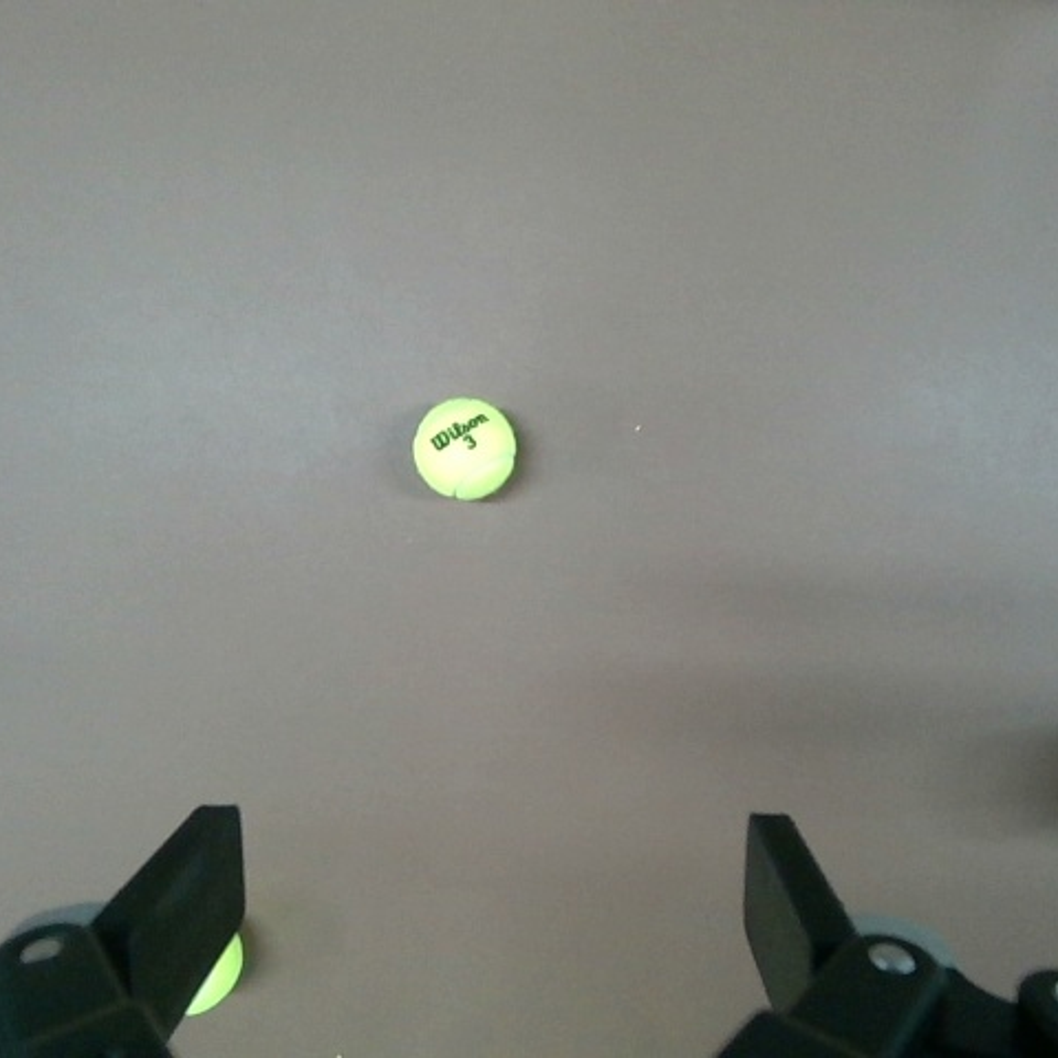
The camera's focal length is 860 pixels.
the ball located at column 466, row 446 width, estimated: 6.7cm
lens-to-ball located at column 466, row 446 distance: 55.4cm
